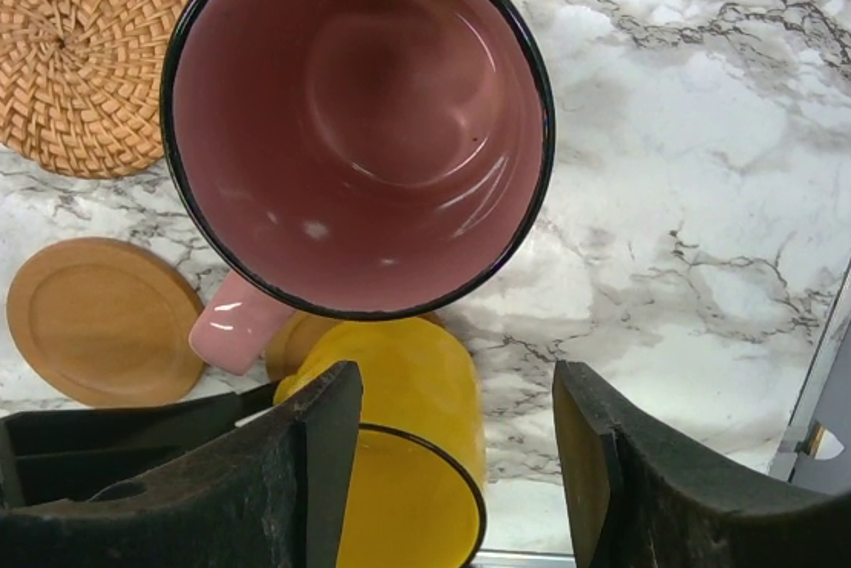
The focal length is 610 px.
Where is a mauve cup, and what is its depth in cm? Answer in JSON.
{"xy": [356, 100], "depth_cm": 23.2}
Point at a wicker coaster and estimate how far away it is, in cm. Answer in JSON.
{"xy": [88, 5], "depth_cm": 22.6}
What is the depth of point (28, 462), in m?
0.187
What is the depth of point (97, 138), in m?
0.245
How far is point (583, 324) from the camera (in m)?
0.293
